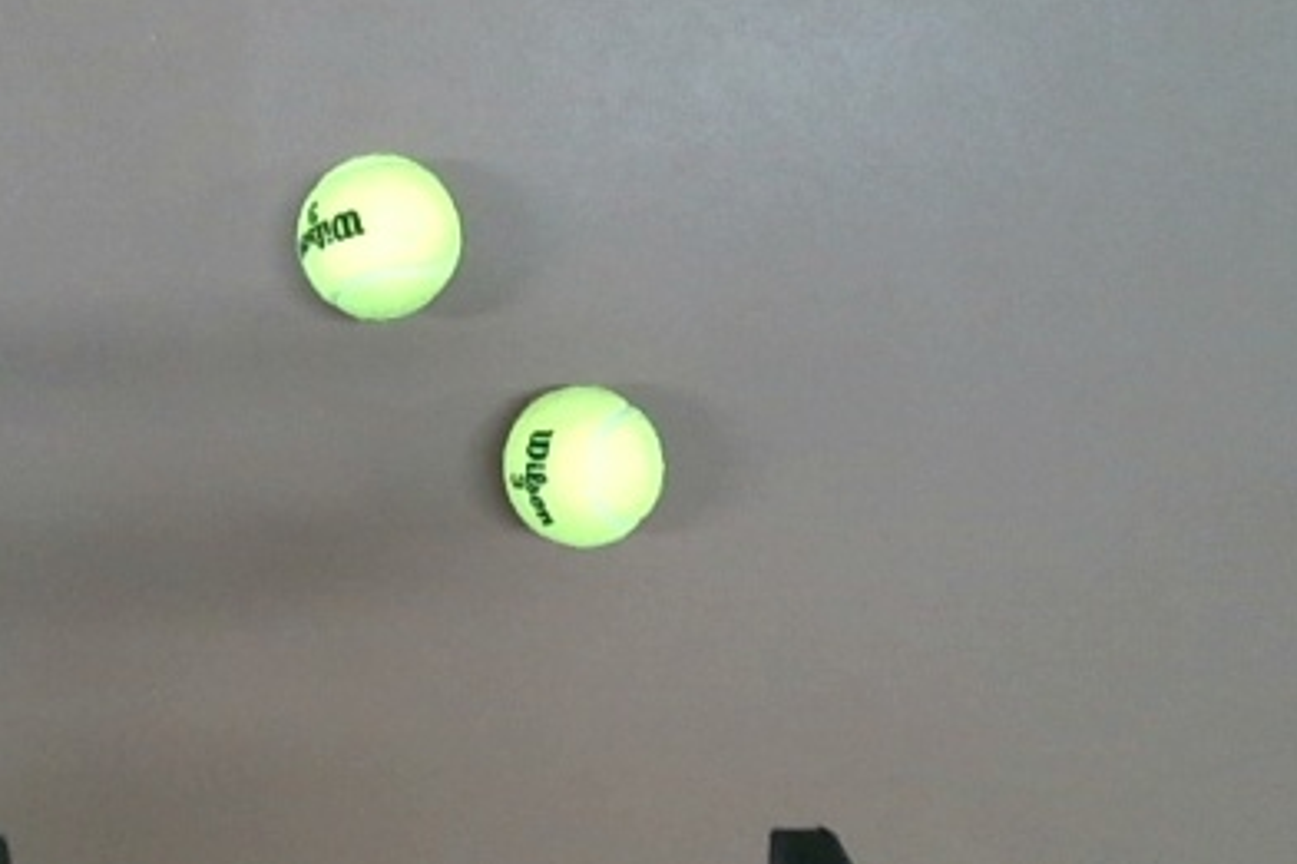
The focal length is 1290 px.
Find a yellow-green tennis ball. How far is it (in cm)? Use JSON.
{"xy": [378, 236], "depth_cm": 50.6}
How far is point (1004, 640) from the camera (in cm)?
59.3
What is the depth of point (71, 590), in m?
0.601
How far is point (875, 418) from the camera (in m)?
0.577
